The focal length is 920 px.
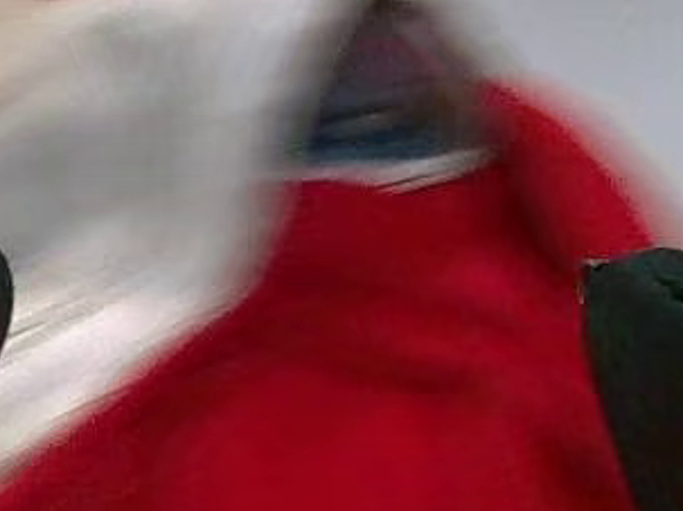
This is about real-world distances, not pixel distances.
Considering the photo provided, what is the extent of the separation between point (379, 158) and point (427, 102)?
2.1cm

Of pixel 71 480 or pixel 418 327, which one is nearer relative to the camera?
pixel 71 480

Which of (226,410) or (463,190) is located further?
(463,190)

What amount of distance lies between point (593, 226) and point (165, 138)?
0.411ft

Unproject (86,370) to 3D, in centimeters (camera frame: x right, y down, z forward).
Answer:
(-5.0, 2.3, 17.4)

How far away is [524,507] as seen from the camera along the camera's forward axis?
18.2 cm

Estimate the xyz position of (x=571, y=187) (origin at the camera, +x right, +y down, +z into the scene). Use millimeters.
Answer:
(63, -19, 266)

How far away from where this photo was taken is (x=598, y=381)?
0.332ft

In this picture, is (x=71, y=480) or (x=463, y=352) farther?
(x=463, y=352)

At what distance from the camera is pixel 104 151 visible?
19.4 cm

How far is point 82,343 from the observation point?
178 mm

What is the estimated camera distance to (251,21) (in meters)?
0.190

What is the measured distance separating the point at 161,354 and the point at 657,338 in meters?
0.116

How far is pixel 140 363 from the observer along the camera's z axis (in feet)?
0.588

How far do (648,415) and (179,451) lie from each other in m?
0.108

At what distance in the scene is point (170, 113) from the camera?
0.189 metres

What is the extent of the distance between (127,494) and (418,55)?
0.462ft

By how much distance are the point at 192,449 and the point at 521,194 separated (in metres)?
0.127

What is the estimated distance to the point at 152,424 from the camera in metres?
0.180

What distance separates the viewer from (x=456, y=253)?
0.241m

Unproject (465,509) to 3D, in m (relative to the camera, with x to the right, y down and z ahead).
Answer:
(0.023, 0.048, 0.180)
